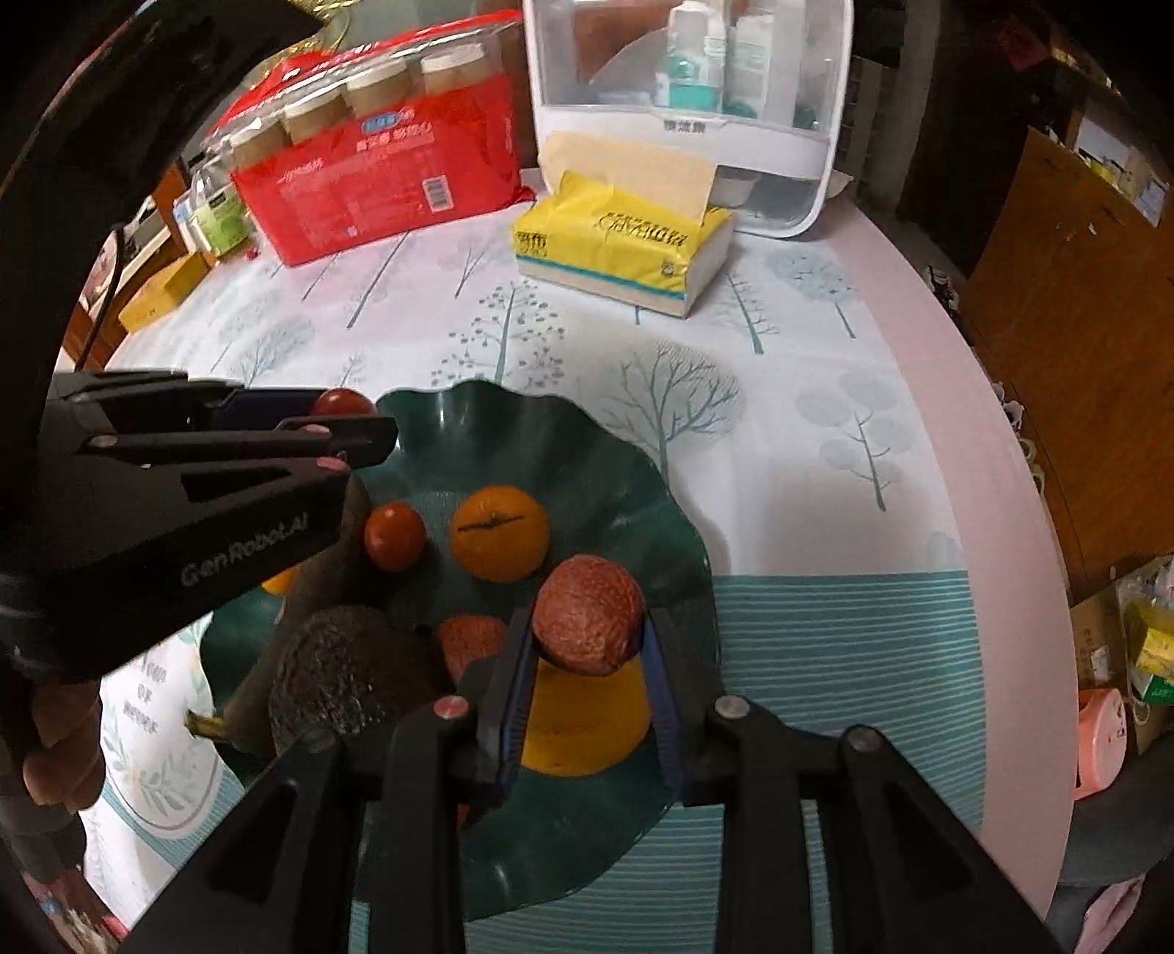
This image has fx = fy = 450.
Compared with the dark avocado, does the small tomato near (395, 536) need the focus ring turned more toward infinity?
yes
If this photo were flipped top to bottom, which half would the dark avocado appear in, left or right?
left
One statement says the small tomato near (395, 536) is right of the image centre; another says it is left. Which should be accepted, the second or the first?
the second
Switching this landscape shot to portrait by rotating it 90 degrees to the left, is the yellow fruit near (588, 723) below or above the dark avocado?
above
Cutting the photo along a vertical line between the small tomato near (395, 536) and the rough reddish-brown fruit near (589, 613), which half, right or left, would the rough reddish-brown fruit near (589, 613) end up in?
right
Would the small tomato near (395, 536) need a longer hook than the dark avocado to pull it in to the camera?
yes
